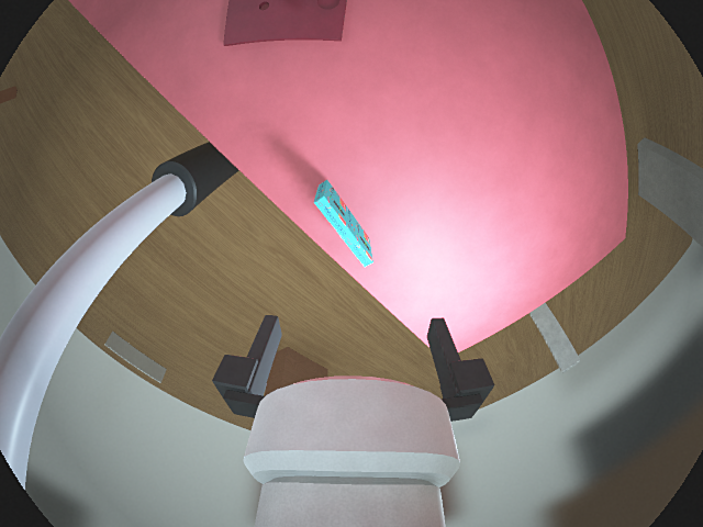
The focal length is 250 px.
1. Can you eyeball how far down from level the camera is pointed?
approx. 53 deg
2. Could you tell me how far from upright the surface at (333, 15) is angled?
approx. 89 deg
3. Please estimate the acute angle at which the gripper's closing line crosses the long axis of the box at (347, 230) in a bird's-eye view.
approx. 57 deg
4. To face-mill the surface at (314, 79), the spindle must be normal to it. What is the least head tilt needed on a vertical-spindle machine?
approx. 0 deg
